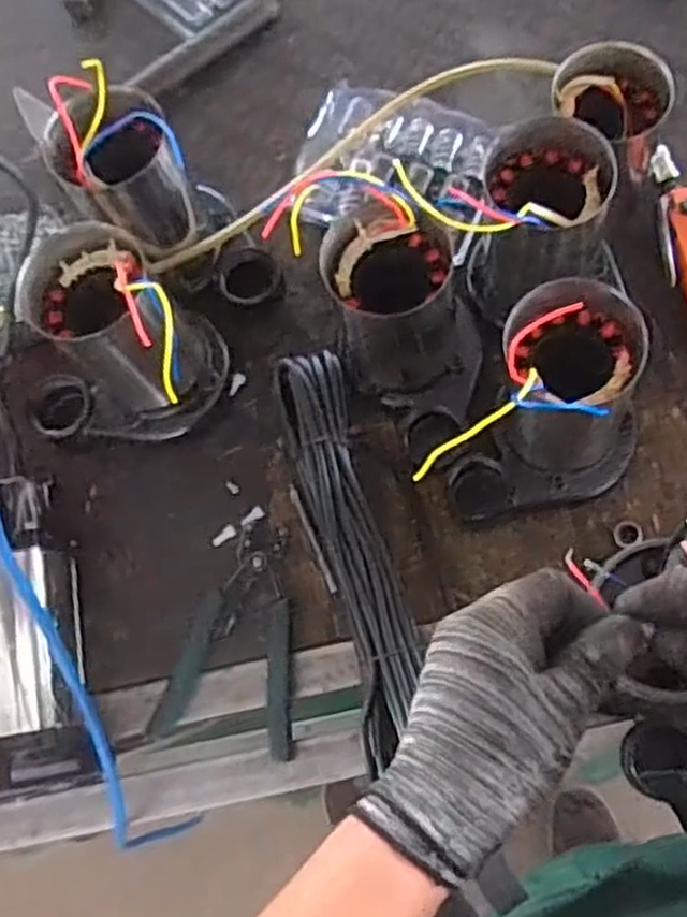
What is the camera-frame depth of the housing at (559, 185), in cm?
66.9
